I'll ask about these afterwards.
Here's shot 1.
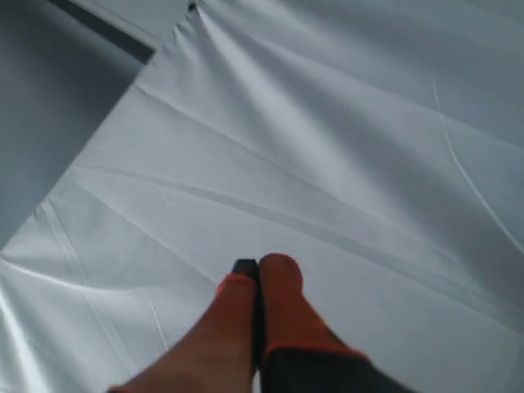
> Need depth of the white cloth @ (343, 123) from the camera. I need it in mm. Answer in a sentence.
Measured from the camera, the white cloth @ (343, 123) is 793 mm away.
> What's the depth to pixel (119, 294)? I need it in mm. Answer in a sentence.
Measured from the camera, pixel (119, 294) is 740 mm away.
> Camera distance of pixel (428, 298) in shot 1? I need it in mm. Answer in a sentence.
The camera's distance to pixel (428, 298) in shot 1 comes out to 703 mm.
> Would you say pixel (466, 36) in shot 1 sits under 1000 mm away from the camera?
Yes.
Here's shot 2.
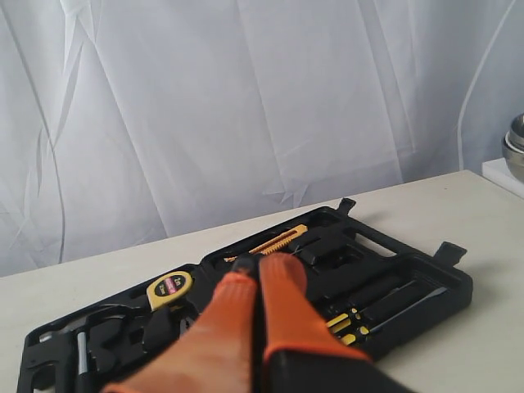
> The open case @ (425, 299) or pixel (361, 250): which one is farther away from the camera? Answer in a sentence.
Given the open case @ (425, 299) and pixel (361, 250), the farther one from the lens is pixel (361, 250).
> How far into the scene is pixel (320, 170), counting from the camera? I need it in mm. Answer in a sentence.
Relative to the camera, pixel (320, 170) sits at a depth of 744 mm.
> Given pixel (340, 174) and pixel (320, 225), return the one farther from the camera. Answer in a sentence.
Comparing pixel (340, 174) with pixel (320, 225), the object at greater depth is pixel (340, 174).
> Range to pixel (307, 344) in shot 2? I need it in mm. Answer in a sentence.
The camera sees pixel (307, 344) in shot 2 at a depth of 73 mm.
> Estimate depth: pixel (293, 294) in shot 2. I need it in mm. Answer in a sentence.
Pixel (293, 294) in shot 2 sits 92 mm from the camera.
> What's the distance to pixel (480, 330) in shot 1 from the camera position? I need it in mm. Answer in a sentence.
Relative to the camera, pixel (480, 330) in shot 1 sits at a depth of 679 mm.
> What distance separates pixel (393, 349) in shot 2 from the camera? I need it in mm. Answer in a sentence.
The depth of pixel (393, 349) in shot 2 is 371 mm.
